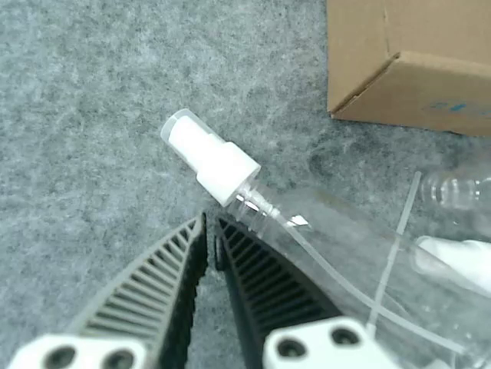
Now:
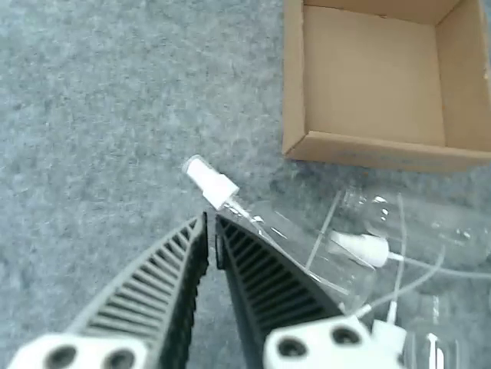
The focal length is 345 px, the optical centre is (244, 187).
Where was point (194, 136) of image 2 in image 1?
[181, 82]
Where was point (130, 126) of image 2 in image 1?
[69, 63]
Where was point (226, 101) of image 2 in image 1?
[234, 27]
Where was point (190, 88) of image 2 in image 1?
[175, 3]
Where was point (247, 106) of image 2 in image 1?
[268, 36]
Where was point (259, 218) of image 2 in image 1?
[293, 220]
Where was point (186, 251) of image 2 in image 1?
on the gripper
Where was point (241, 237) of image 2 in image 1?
on the gripper
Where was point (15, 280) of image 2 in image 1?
out of view
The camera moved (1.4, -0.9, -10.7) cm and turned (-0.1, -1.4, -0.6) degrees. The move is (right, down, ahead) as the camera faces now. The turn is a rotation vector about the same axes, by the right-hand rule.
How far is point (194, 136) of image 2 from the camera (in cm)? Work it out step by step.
In image 1: (181, 82)
Lens distortion: small
With the camera's turn undone = (181, 82) rotated by (0.1, 1.4, 0.6) degrees = (191, 81)
Parallax in y = 81 − 136 = -55 px
Pixels from centre = 81 − 187 = -106 px
Depth = (focal length × move down − pixels from centre × move ahead) ÷ parallax = (345 × (-0.9) − (-106) × (-10.7)) ÷ (-55) = (-310.5 − 1134.2) ÷ (-55) = -1444.7 ÷ (-55) = 26.3 cm
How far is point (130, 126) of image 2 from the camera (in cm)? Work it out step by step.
In image 1: (69, 63)
Lens distortion: small
With the camera's turn undone = (69, 63) rotated by (0.1, 1.4, 0.6) degrees = (81, 62)
Parallax in y = 62 − 126 = -64 px
Pixels from centre = 62 − 187 = -125 px
Depth = (focal length × move down − pixels from centre × move ahead) ÷ parallax = (345 × (-0.9) − (-125) × (-10.7)) ÷ (-64) = (-310.5 − 1337.5) ÷ (-64) = -1648 ÷ (-64) = 25.8 cm
